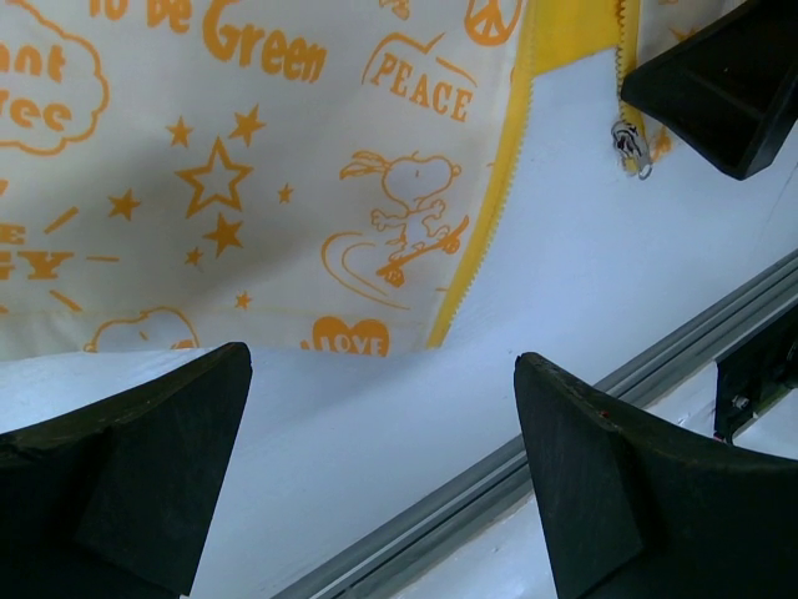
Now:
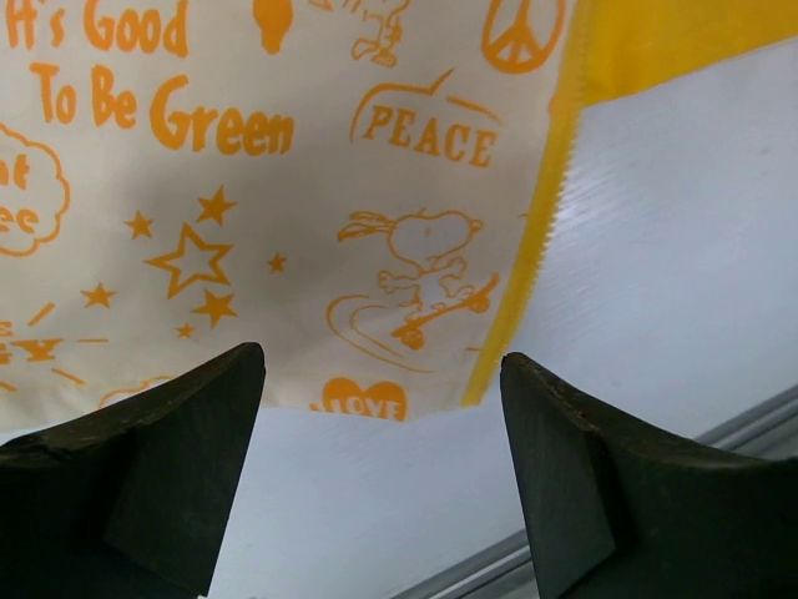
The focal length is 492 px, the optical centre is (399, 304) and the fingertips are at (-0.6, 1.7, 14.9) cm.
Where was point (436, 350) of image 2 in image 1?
[413, 289]
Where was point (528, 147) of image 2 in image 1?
[494, 108]
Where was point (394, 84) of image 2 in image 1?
[403, 35]
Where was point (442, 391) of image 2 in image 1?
[414, 330]
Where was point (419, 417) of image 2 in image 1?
[396, 354]
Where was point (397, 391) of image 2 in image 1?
[380, 327]
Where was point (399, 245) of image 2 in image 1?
[392, 185]
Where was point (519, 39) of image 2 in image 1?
[491, 17]
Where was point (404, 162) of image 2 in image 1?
[401, 110]
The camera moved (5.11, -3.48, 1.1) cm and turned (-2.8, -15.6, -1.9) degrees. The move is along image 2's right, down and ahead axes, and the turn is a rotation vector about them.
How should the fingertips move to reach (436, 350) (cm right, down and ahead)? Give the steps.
Same point in image 1: (413, 289)
Lens distortion: small
Without the rotation = (413, 289) rotated by (2.8, 15.6, 1.9) degrees = (553, 266)
Parallax in x = 553 - 436 = 117 px
Pixels from centre = 553 - 399 = 154 px
Depth = (focal length * move right - pixels from centre * move ahead) / parallax = (492 * 5.11 - 154 * 1.1) / 117 = (2514.12 - 169.4) / 117 = 2344.72 / 117 = 20.0 cm
Right of the camera = (x - centre x) * depth / focal length = (436 - 399) * 20.0 / 492 = 1.5 cm
Down from the camera = (y - centre y) * depth / focal length = (350 - 304) * 20.0 / 492 = 1.9 cm
From the fingertips = (right, down, depth) - fingertips = (1.5, 1.9, 20.0) - (-0.6, 1.7, 14.9) = (2.1, 0.2, 5.1) cm
Would closing now pinch that exact spot? no
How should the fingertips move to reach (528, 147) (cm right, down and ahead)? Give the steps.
Same point in image 1: (494, 108)
Lens distortion: small
Without the rotation = (494, 108) rotated by (2.8, 15.6, 1.9) degrees = (657, 64)
Parallax in x = 657 - 528 = 129 px
Pixels from centre = 657 - 399 = 258 px
Depth = (focal length * move right - pixels from centre * move ahead) / parallax = (492 * 5.11 - 258 * 1.1) / 129 = (2514.12 - 283.8) / 129 = 2230.32 / 129 = 17.3 cm
Right of the camera = (x - centre x) * depth / focal length = (528 - 399) * 17.3 / 492 = 4.5 cm
Down from the camera = (y - centre y) * depth / focal length = (147 - 304) * 17.3 / 492 = -5.5 cm
From the fingertips = (right, down, depth) - fingertips = (4.5, -5.5, 17.3) - (-0.6, 1.7, 14.9) = (5.1, -7.2, 2.4) cm
Would closing now pinch that exact spot? no
